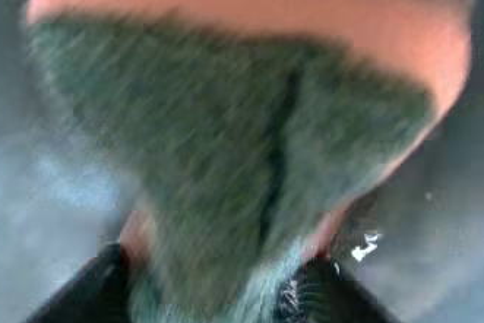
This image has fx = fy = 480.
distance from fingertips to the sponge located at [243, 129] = 4.1 centimetres
